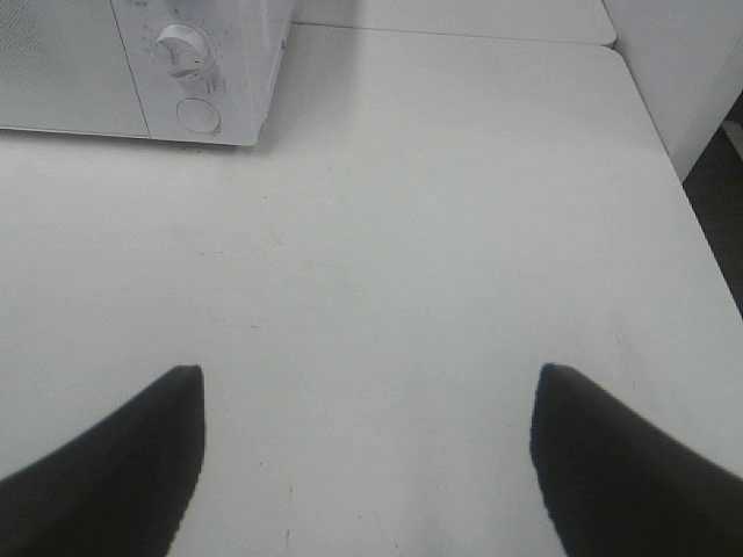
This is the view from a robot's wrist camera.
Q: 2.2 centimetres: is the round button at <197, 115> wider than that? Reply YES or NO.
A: YES.
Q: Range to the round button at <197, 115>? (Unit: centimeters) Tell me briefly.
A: Approximately 49.1 centimetres.
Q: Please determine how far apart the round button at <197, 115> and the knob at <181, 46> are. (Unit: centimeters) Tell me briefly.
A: It comes to 7.5 centimetres.
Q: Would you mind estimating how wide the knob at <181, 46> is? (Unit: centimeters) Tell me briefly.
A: About 3.5 centimetres, judging by the image.
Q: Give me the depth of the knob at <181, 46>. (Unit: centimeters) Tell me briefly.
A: It's roughly 42.4 centimetres from the lens.
